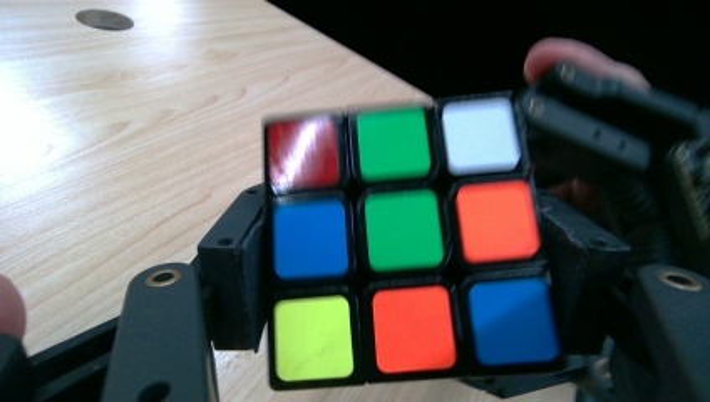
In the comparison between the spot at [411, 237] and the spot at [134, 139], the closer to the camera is the spot at [411, 237].
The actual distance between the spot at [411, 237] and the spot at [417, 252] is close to 0.003m.
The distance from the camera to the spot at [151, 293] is 0.064m.
